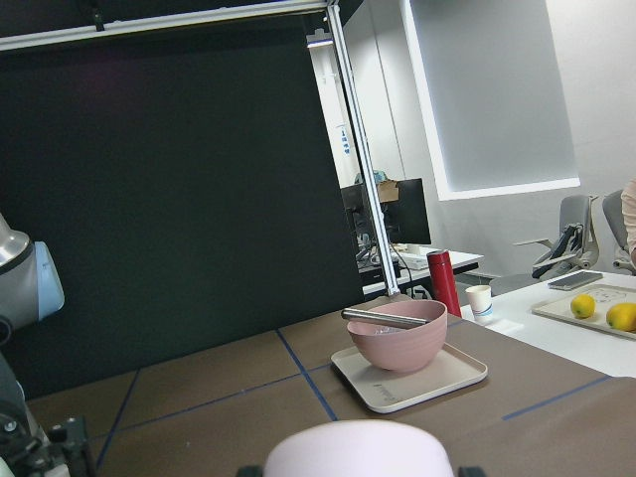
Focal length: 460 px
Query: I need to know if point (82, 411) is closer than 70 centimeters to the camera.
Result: no
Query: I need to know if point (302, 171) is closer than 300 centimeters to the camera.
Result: yes
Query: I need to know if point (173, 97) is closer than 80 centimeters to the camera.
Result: no
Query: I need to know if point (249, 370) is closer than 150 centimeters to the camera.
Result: yes
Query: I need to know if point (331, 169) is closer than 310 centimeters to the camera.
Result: yes
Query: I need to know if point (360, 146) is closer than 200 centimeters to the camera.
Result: yes
